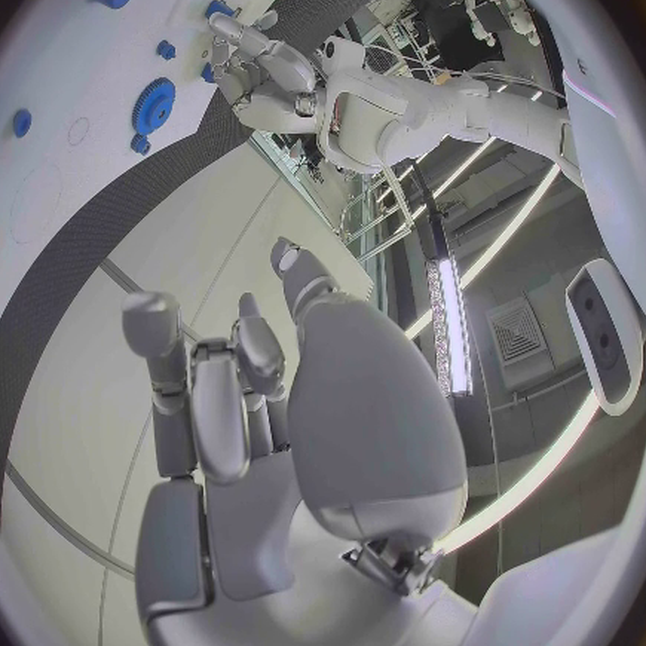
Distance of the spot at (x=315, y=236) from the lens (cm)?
132.0
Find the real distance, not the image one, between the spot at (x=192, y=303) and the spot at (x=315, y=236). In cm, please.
85.3
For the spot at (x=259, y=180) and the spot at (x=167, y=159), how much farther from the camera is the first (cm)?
89.4
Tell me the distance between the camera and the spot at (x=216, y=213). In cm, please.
99.4
